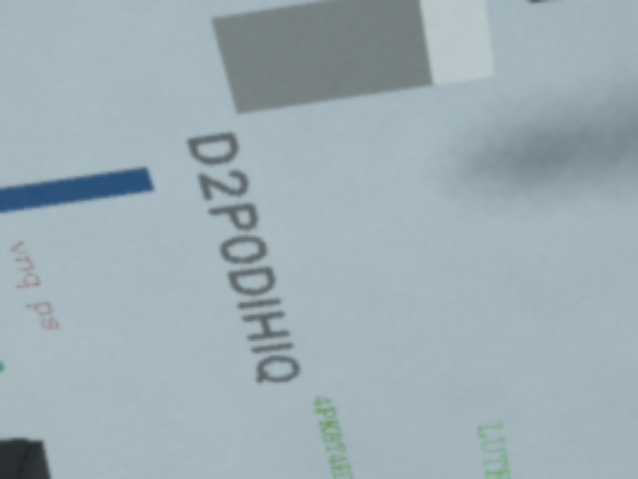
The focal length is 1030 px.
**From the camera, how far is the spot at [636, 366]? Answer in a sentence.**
The camera is separated from the spot at [636, 366] by 0.182 m.

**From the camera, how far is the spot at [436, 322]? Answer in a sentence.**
The camera is separated from the spot at [436, 322] by 0.179 m.

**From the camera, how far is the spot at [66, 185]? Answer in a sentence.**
The camera is separated from the spot at [66, 185] by 0.168 m.

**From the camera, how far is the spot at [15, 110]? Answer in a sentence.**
The camera is separated from the spot at [15, 110] by 0.161 m.

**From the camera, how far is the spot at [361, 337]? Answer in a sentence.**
The camera is separated from the spot at [361, 337] by 0.182 m.

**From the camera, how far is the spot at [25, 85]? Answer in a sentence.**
The camera is separated from the spot at [25, 85] by 0.159 m.

